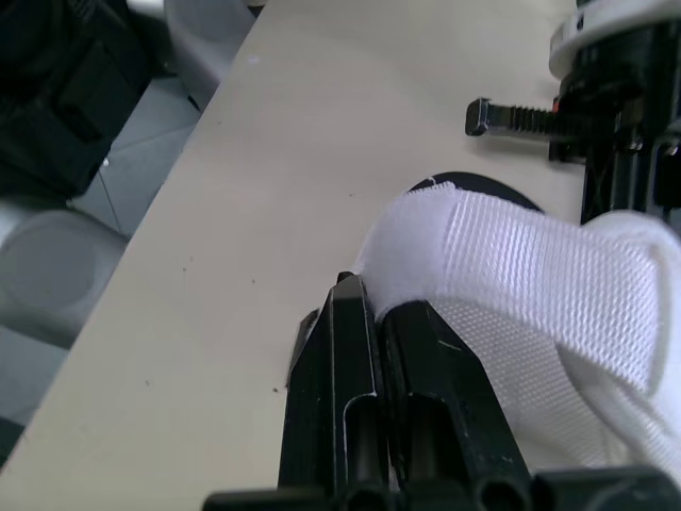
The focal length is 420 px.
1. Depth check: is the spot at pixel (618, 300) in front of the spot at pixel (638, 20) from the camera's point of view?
yes
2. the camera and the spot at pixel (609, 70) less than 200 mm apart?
yes
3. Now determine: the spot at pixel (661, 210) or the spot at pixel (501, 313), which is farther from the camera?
Farther: the spot at pixel (661, 210)
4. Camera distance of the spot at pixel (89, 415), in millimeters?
It's roughly 147 mm from the lens.
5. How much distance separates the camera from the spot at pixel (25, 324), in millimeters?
That's 288 mm.
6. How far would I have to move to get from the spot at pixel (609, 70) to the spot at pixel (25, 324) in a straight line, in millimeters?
Roughly 366 mm in a straight line.
